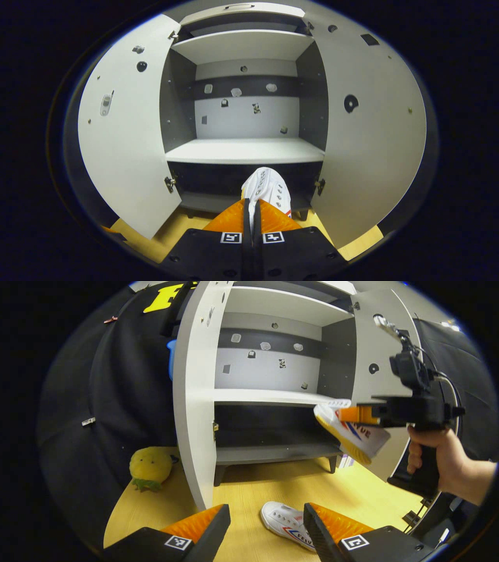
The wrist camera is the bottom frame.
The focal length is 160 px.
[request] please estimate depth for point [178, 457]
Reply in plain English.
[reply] 0.646 meters from the camera.
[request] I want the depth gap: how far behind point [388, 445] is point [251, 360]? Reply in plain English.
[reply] Depth difference is 0.332 meters.
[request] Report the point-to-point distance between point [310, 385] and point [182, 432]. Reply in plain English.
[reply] roughly 0.699 meters
